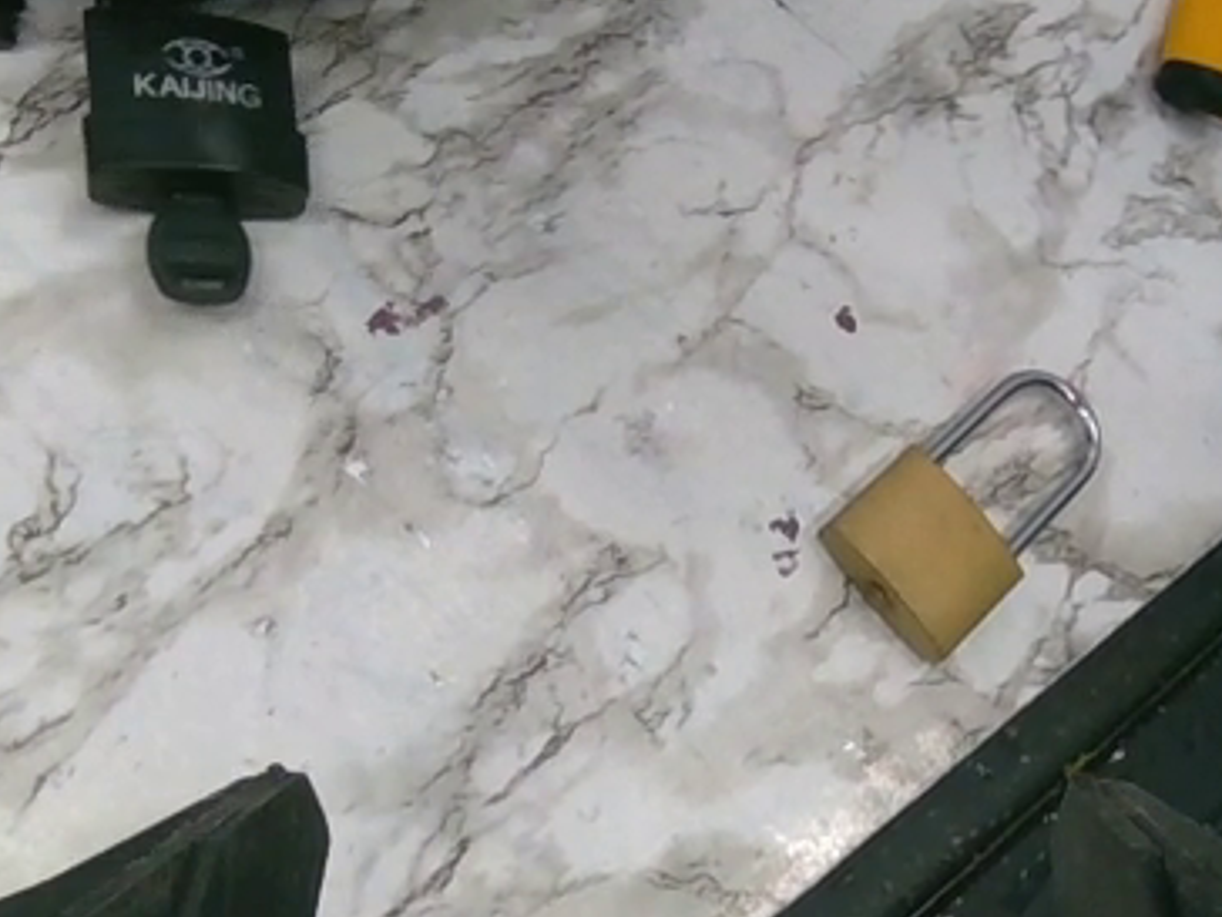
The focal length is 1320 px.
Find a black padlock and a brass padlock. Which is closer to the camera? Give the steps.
Black padlock: at (193, 142), depth ≈ 34.6 cm
Brass padlock: at (911, 542), depth ≈ 41.2 cm
Comparison: 34.6 < 41.2
Answer: black padlock
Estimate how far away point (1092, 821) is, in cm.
13.8
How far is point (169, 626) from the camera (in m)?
0.34
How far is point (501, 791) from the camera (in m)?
0.37
